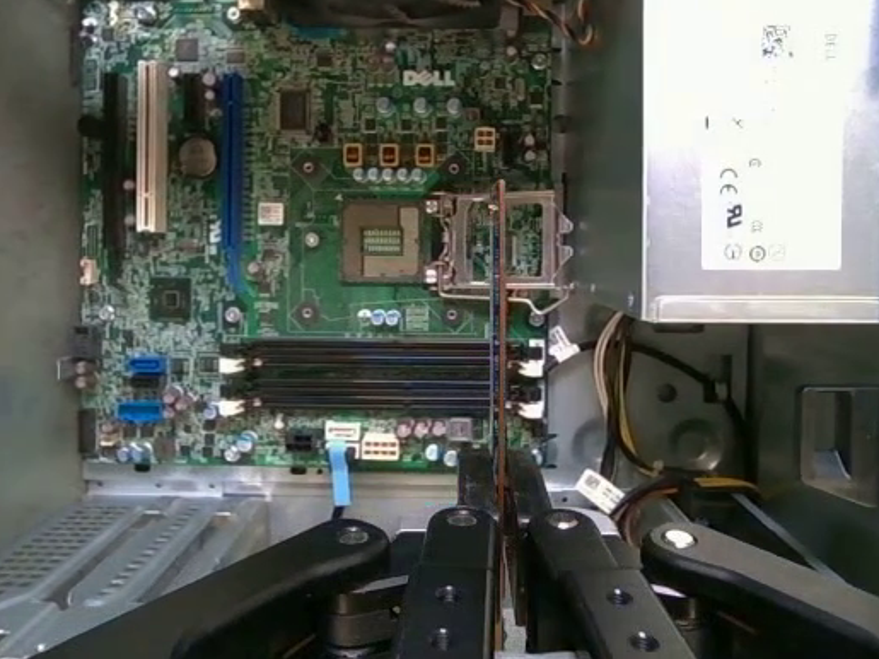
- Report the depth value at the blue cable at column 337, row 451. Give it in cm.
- That's 33cm.
